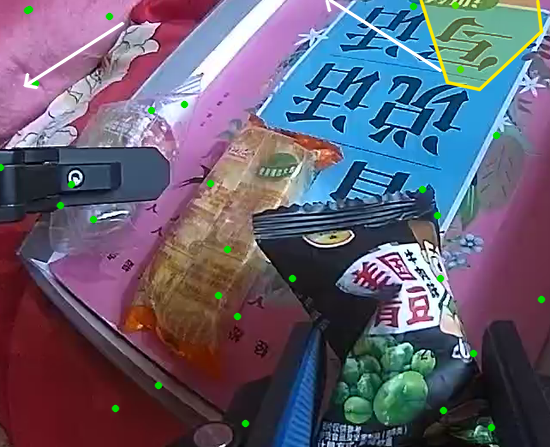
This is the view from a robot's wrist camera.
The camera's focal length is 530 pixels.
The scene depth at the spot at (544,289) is 14.7 cm.
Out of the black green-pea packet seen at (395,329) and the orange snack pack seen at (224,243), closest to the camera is the black green-pea packet.
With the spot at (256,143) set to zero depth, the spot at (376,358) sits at -10.6 cm.
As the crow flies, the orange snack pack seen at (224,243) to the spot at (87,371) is 9.0 cm.
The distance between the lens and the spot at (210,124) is 26.4 cm.
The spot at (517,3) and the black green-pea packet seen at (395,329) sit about 20.2 cm from each other.
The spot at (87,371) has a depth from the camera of 21.2 cm.
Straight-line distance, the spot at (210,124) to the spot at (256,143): 6.8 cm.
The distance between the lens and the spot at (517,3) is 22.3 cm.
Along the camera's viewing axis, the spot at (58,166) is 14.8 cm out.
